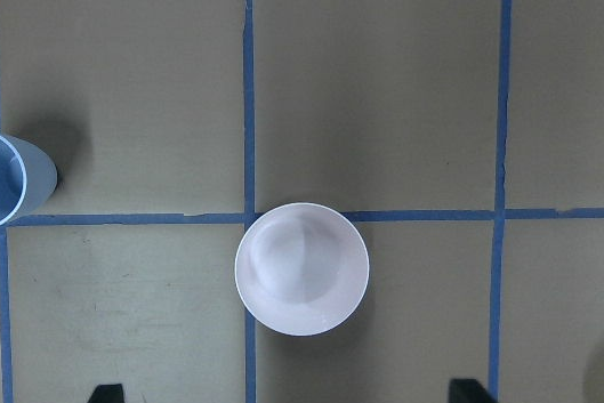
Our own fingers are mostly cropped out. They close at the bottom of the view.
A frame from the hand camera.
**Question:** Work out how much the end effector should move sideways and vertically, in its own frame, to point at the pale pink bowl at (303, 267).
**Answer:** 44 millimetres right / 44 millimetres down

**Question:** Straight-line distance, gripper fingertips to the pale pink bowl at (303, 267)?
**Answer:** 351 millimetres

